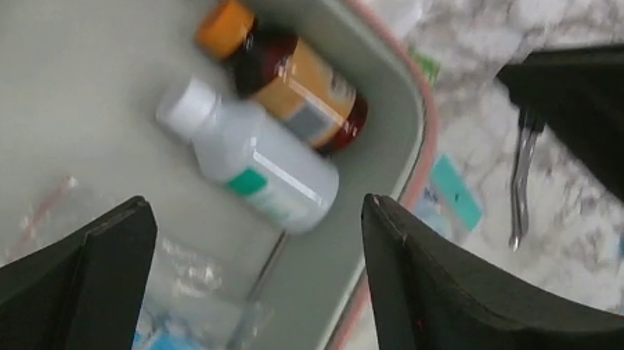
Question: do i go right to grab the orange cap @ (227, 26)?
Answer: No

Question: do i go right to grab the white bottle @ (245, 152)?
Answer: No

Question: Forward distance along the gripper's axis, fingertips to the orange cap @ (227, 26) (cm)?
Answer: 13.4

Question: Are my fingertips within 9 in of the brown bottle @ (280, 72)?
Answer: Yes

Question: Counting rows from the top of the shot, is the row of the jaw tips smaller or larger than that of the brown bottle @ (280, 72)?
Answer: Larger

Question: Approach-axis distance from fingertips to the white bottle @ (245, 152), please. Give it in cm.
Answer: 8.4

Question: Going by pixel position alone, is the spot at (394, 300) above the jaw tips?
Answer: No

